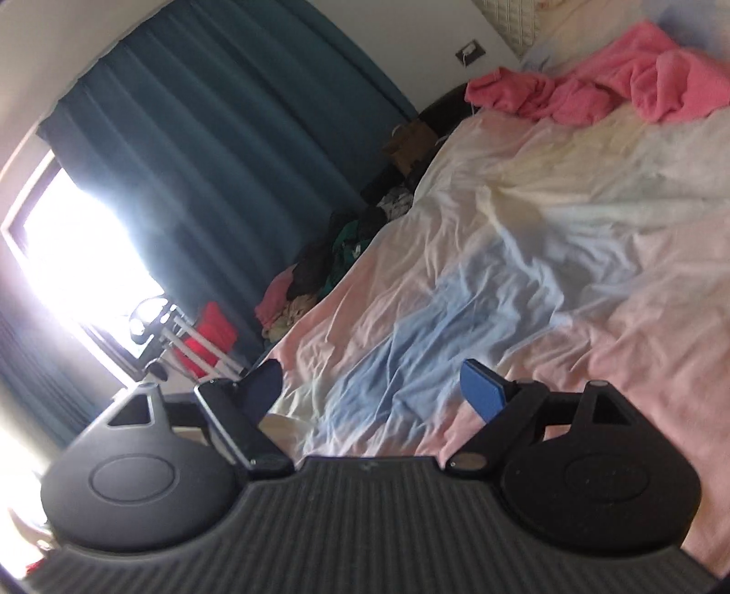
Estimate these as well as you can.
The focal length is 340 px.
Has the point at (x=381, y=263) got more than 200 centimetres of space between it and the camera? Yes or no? No.
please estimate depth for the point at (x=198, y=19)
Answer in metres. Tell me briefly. The depth of the point at (x=198, y=19) is 1.407 metres.
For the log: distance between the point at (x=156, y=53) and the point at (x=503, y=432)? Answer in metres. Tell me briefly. Measured in 3D, the distance from the point at (x=156, y=53) to the point at (x=503, y=432) is 2.303 metres.
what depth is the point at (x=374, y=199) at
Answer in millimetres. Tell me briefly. The point at (x=374, y=199) sits 1789 millimetres from the camera.
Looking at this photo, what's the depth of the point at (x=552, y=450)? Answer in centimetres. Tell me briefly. Looking through the camera, the point at (x=552, y=450) is about 5.6 centimetres away.
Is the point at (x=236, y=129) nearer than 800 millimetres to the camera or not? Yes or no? No.
